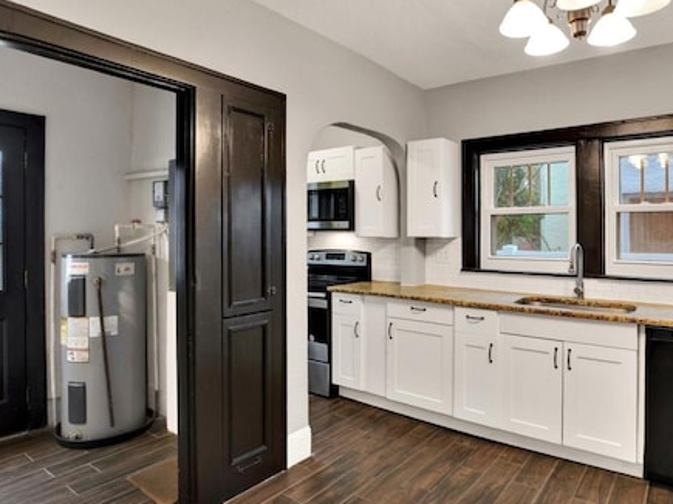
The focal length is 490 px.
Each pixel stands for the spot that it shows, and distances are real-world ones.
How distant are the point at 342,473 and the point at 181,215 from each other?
1.75 meters

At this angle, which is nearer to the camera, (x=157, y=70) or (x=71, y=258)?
(x=157, y=70)

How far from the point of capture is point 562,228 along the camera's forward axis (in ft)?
11.9

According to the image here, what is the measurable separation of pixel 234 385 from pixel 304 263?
0.84m

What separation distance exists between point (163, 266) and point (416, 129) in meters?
2.35

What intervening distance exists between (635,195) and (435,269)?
5.38 ft

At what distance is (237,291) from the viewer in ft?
8.76

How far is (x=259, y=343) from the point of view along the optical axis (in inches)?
110

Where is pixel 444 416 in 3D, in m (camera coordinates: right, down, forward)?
(0.79, 1.20, 3.54)

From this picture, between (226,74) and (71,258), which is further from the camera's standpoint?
(71,258)

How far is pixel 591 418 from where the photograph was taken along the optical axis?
9.35 ft

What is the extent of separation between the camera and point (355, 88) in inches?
134

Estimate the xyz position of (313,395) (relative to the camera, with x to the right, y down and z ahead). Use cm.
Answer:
(-20, 125, 432)

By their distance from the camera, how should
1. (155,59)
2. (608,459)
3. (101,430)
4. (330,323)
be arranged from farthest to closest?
(330,323)
(101,430)
(608,459)
(155,59)

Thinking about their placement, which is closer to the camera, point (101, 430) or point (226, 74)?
point (226, 74)

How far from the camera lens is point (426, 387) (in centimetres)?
355

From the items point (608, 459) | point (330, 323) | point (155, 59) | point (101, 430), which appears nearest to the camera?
point (155, 59)

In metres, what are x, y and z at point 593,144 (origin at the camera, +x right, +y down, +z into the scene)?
(1.86, -0.78, 3.41)

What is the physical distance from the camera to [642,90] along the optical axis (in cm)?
320

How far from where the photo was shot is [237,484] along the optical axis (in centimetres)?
268

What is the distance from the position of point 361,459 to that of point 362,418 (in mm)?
680

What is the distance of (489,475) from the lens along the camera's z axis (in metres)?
2.85

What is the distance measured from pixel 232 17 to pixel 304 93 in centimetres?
61
